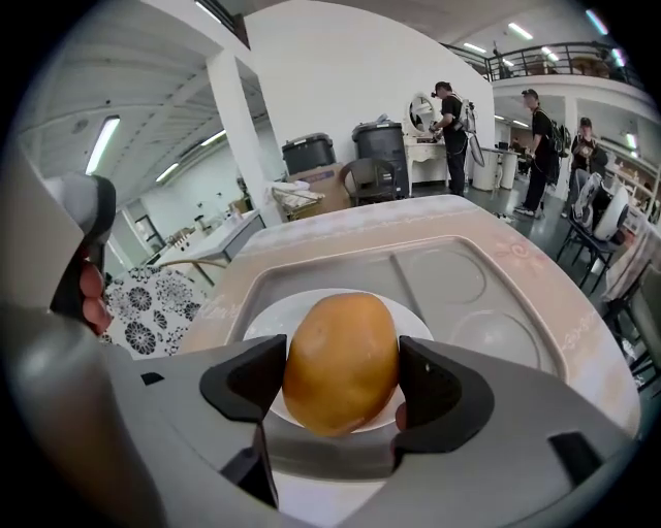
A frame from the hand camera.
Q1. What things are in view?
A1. A gripper, a rounded orange-brown object, a white plate, a grey tray, tables, chairs, dark bins, a mirror and several people are in view.

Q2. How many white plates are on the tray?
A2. Just one.

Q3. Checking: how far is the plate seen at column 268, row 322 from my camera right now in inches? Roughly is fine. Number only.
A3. 6

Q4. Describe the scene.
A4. A gripper with black-tipped jaws holds a rounded orange-brown object above a white plate on a grey tray. The tray sits on a table with a pale patterned cover in a large, bright indoor space. People in dark clothes stand in the background near furniture and dark bins.

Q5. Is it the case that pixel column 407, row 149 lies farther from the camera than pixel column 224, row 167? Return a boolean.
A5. False

